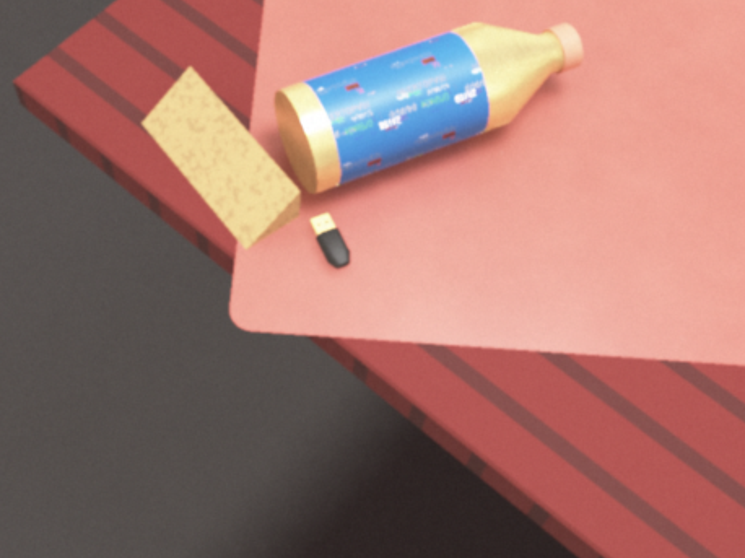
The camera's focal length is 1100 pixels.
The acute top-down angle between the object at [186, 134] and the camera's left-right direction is 51 degrees.
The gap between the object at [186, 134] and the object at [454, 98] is 1.0 cm.
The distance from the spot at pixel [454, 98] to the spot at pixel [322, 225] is 11.1 cm.
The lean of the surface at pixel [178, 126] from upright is 55 degrees.
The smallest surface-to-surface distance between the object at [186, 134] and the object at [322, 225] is 0.9 cm.
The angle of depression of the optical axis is 62 degrees.
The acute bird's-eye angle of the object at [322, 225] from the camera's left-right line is 65 degrees.
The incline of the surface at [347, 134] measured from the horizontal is 42 degrees.
